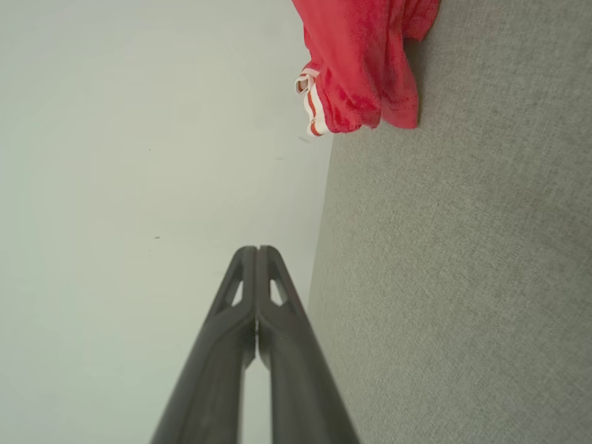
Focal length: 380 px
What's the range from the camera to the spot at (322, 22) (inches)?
8.4 inches

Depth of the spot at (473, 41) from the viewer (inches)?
7.0 inches

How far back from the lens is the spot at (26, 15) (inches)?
17.4 inches

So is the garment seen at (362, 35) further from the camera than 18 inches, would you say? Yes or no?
No

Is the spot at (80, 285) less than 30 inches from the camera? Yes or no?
Yes

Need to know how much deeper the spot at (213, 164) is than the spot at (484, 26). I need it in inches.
16.0 inches

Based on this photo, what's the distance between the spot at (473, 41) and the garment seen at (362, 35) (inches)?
2.0 inches

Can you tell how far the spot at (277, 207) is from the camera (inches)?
24.8 inches

